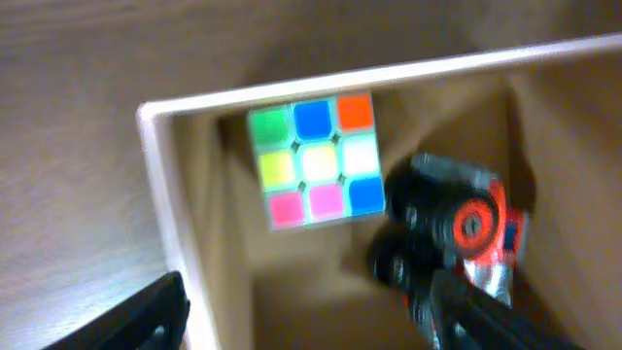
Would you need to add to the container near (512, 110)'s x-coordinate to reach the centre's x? no
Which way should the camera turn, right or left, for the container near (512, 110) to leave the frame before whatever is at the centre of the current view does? left
